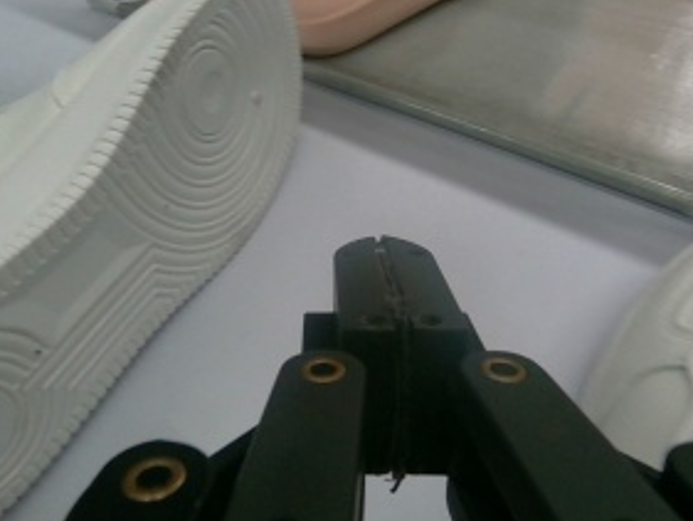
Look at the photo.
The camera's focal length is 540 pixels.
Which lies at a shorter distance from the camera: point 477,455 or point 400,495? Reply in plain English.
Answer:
Out of point 477,455 and point 400,495, closest to the camera is point 477,455.
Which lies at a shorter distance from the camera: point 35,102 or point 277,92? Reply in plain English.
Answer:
Out of point 35,102 and point 277,92, closest to the camera is point 35,102.
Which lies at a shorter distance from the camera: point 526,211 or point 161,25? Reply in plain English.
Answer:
Out of point 526,211 and point 161,25, closest to the camera is point 161,25.
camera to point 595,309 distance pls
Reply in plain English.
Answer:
The distance from the camera to point 595,309 comes out to 24.2cm.
